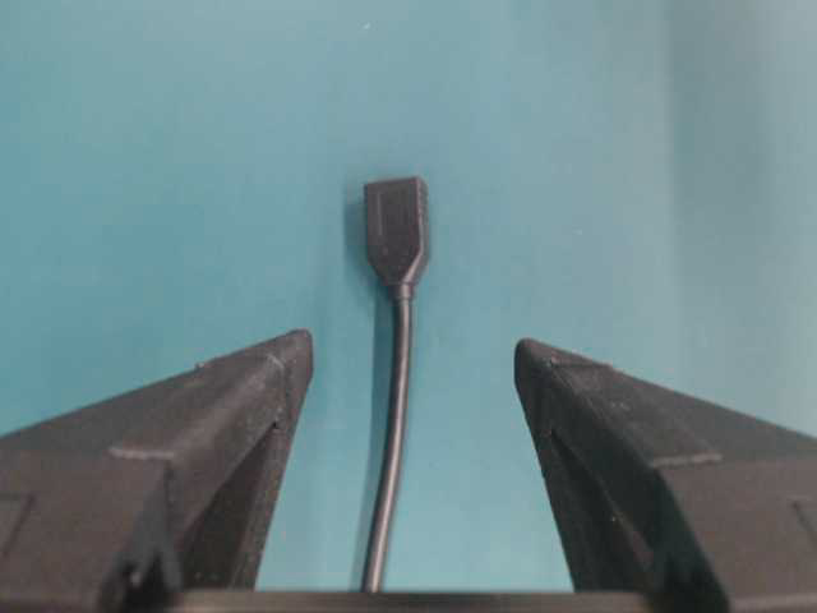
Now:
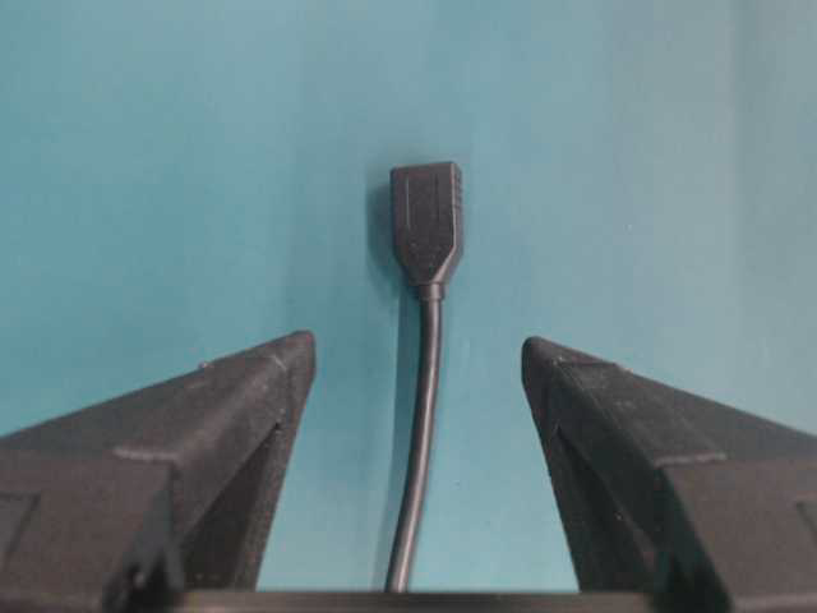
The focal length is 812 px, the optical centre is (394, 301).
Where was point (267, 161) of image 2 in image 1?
[252, 179]
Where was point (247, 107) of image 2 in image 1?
[233, 131]
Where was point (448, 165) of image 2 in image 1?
[414, 179]
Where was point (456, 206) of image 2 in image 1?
[422, 215]
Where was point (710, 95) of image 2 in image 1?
[649, 111]
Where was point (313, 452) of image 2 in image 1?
[299, 439]
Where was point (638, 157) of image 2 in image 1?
[586, 168]
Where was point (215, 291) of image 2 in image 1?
[207, 297]
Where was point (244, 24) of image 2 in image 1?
[230, 56]
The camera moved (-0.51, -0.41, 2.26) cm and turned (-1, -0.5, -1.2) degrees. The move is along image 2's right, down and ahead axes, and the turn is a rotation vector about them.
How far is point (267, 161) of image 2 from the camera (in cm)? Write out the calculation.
In image 1: (252, 179)
Lens distortion: small
Without the rotation = (252, 179) rotated by (1, 0.5, 1.2) degrees = (262, 162)
Parallax in x = 262 − 267 = -5 px, too small to triangulate
Depth ≈ 20.7 cm
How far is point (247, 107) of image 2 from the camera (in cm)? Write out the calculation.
In image 1: (233, 131)
Lens distortion: small
Without the rotation = (233, 131) rotated by (1, 0.5, 1.2) degrees = (243, 113)
Parallax in y = 113 − 107 = 6 px, too small to triangulate
Depth ≈ 20.9 cm
